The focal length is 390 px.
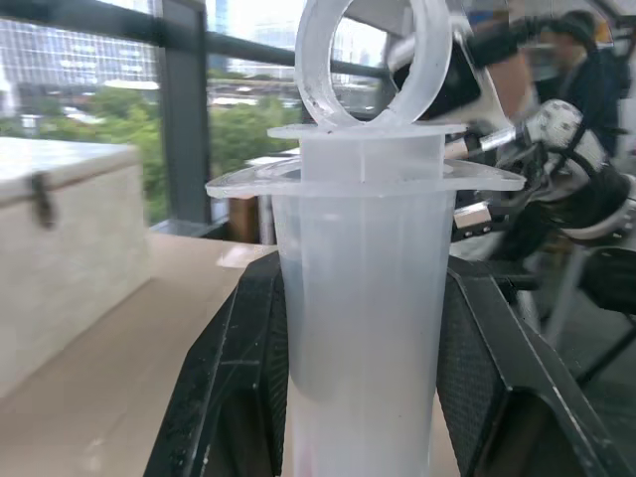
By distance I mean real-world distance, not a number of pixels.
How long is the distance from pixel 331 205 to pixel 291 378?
0.040 m

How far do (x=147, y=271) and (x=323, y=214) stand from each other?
481 mm

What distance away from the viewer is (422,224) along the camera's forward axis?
0.069 metres

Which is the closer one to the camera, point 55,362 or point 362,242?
point 362,242

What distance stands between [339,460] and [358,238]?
0.172 feet

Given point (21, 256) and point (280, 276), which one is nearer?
point (280, 276)

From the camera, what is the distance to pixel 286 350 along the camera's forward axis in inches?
3.16

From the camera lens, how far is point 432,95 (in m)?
0.074

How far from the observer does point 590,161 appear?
0.962 ft

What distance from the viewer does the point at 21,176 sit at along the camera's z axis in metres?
0.330

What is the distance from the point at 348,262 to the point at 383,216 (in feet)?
0.035

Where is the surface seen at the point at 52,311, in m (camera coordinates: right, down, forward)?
(-0.246, 0.067, 0.359)

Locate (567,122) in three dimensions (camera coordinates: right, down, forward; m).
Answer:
(0.179, -0.083, 0.278)

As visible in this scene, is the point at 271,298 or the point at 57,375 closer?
the point at 271,298

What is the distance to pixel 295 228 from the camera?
2.90 inches

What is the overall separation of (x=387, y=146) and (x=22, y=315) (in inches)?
14.94

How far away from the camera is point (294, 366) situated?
83mm

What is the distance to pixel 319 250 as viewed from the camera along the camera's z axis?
7.2 cm

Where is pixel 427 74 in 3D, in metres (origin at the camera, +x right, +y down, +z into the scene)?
(0.020, -0.031, 0.072)

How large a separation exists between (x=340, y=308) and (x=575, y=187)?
0.308 metres

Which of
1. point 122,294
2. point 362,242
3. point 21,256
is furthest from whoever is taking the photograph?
point 122,294

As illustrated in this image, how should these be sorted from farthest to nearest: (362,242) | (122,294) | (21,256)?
(122,294)
(21,256)
(362,242)

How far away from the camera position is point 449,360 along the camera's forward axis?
0.253ft
